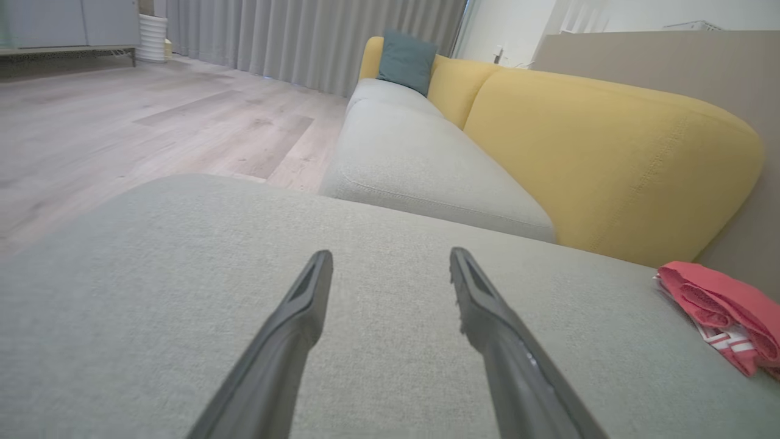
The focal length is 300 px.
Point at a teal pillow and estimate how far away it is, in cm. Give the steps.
Location: (404, 60)
Opposite edges: (381, 57), (431, 68)
Span in pixels = √((431 − 381)² + (68 − 57)²) = 51 px
Real span ≈ 44.2 cm
Depth = focal length × real span / span in pixels = 300 × 44.2 / 51 = 260.0 cm
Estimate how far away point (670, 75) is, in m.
0.855
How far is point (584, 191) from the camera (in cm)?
70.8
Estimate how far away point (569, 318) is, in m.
0.316
